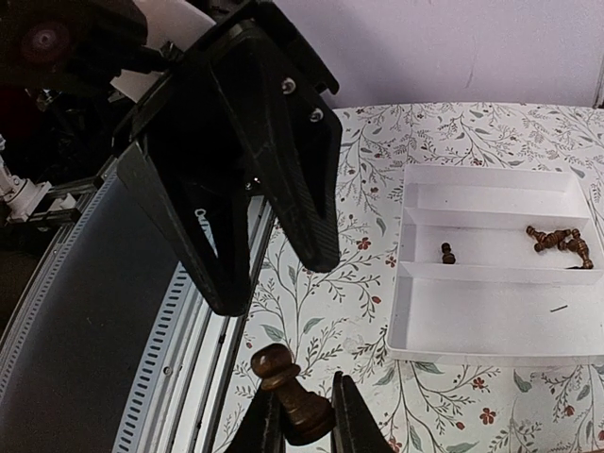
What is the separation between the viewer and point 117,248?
523mm

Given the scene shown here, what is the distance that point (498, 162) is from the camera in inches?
17.40

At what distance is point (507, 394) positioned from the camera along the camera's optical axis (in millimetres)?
243

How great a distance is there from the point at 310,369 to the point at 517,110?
597 millimetres

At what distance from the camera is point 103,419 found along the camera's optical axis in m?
0.314

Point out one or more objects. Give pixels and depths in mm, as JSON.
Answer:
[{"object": "white tray", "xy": [491, 317], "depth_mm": 299}, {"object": "dark pawn", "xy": [288, 382], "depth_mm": 75}]

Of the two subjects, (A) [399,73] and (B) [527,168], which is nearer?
(B) [527,168]

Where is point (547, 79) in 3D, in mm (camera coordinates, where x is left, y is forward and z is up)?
(-547, 526, 324)

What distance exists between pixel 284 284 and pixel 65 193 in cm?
73.5

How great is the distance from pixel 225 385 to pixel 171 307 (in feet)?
0.473

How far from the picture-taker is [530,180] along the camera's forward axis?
38.1 cm

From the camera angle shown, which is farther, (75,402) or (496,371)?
(75,402)

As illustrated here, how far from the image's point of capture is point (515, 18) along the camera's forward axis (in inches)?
17.82

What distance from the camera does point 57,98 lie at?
2410mm

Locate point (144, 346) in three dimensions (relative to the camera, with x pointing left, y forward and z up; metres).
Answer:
(0.215, 0.378, -0.166)

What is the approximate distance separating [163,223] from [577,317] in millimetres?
404

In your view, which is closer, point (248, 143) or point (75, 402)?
point (248, 143)

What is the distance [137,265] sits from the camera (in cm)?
48.1
